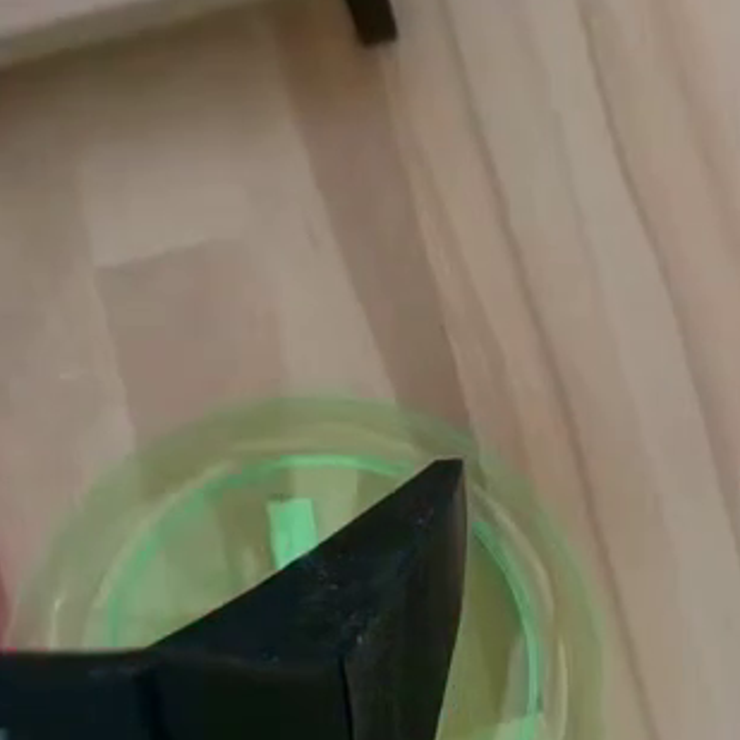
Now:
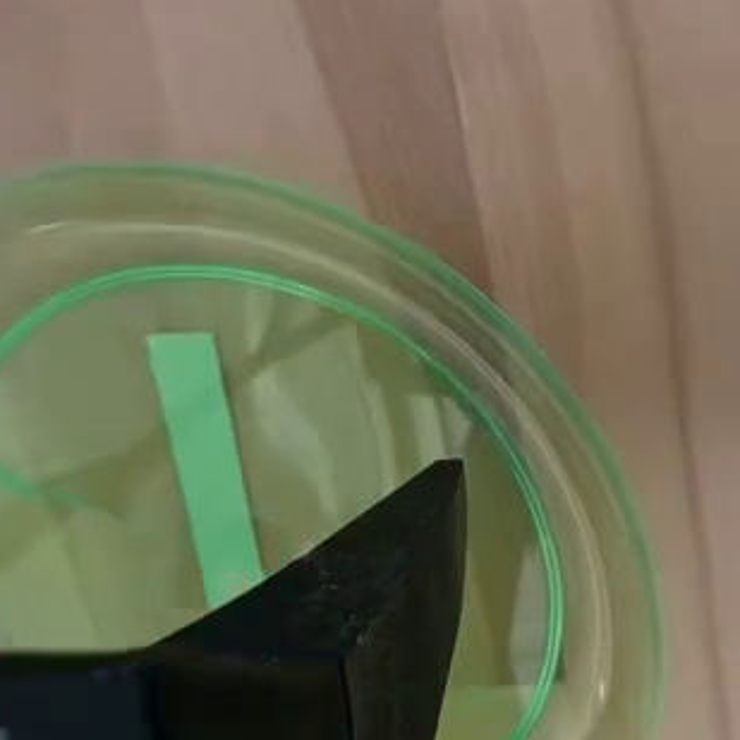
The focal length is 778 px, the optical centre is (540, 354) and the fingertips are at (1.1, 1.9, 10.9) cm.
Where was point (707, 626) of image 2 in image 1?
[638, 694]
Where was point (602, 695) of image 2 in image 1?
[569, 727]
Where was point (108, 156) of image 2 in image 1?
[248, 399]
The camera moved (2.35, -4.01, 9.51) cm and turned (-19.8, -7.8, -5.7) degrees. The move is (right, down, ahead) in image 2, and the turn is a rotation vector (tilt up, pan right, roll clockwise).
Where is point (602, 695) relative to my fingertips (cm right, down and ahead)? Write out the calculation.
Match in image 1: (569, 727)
Lens distortion: small
Without the rotation = (569, 727) rotated by (19.8, 7.8, 5.7) degrees = (648, 442)
Shift in y = 442 - 695 = -253 px
Pixels from centre = 442 - 354 = 88 px
Depth = (focal length × move down - pixels from centre × move ahead) / shift = (778 × (-4.01) - 88 × 9.51) / (-253) = (-3119.78 - 836.88) / (-253) = -3956.66 / (-253) = 15.6 cm
Right of the camera = (x - centre x) × depth / focal length = (602 - 540) × 15.6 / 778 = 1.2 cm
Down from the camera = (y - centre y) × depth / focal length = (695 - 354) × 15.6 / 778 = 6.8 cm
Offset = (right, down, depth) - fingertips = (1.2, 6.8, 15.6) - (1.1, 1.9, 10.9) = (0.1, 4.9, 4.7) cm
Between the fingers? no
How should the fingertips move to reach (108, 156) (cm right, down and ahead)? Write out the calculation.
Match in image 1: (248, 399)
Lens distortion: small
Without the rotation = (248, 399) rotated by (19.8, 7.8, 5.7) degrees = (364, 103)
Shift in x = 364 - 108 = 256 px
Pixels from centre = 364 - 540 = -176 px
Depth = (focal length × move right - pixels from centre × move ahead) / shift = (778 × 2.35 - (-176) × 9.51) / 256 = (1828.3 - (-1673.76)) / 256 = 3502.06 / 256 = 13.7 cm
Right of the camera = (x - centre x) × depth / focal length = (108 - 540) × 13.7 / 778 = -7.6 cm
Down from the camera = (y - centre y) × depth / focal length = (156 - 354) × 13.7 / 778 = -3.5 cm
Offset = (right, down, depth) - fingertips = (-7.6, -3.5, 13.7) - (1.1, 1.9, 10.9) = (-8.7, -5.4, 2.8) cm
Between the fingers? no
